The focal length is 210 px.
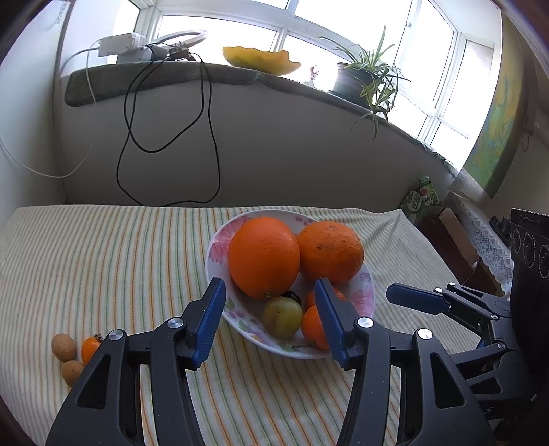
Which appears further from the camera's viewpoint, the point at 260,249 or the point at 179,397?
the point at 260,249

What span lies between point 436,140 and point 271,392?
7.502 ft

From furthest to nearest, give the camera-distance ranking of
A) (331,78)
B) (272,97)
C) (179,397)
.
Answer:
1. (331,78)
2. (272,97)
3. (179,397)

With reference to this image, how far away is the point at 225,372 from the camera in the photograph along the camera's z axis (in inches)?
5.44

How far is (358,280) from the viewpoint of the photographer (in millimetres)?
218

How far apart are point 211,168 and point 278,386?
444 millimetres

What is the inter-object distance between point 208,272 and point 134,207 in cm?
16.4

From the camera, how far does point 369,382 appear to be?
0.05m

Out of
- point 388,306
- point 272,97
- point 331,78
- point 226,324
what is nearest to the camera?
point 226,324

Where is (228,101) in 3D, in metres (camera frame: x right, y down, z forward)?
(-0.085, -0.257, 0.367)

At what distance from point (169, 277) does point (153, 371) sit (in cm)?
15.3

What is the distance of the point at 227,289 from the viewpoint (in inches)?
6.87

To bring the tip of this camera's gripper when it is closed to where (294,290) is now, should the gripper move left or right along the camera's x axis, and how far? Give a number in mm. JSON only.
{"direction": "right", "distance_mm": 25}

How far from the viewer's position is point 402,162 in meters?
0.62

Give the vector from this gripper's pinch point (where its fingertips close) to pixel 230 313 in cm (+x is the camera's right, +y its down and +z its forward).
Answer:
(-3.0, 3.1, 2.1)

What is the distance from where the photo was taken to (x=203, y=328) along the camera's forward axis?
7.7 cm

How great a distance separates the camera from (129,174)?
15.45 inches

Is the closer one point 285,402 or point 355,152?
point 285,402

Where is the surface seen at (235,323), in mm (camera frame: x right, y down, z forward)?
(-26, 70, 143)

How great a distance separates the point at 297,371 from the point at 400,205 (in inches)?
34.06

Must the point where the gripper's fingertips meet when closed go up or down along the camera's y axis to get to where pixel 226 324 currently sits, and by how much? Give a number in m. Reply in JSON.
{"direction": "down", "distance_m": 0.052}

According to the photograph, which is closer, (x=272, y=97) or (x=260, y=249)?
(x=260, y=249)

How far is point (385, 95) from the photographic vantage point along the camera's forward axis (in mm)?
341

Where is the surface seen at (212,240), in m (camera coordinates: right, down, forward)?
(-0.055, 0.012, 0.198)

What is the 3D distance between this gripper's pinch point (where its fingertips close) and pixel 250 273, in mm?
38

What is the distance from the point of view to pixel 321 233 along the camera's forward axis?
199 mm

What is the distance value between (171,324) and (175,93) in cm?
41.2
